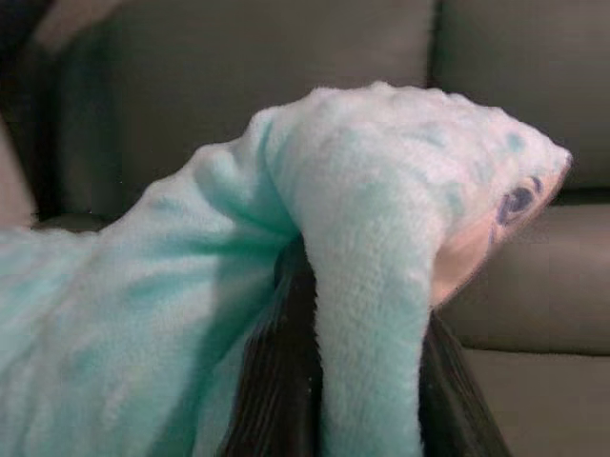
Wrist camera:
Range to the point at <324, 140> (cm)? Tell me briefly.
Estimated at 8.7 centimeters.
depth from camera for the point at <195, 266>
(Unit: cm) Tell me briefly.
Roughly 10.0 centimeters from the viewpoint.
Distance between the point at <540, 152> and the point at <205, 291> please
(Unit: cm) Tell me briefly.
I'd say 13.4 centimeters.
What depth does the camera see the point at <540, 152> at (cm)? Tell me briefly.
Roughly 14.7 centimeters.
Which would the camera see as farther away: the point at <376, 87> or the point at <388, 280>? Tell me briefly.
Probably the point at <376, 87>.
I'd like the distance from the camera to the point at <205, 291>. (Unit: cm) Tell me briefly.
Maybe 9.6 centimeters.
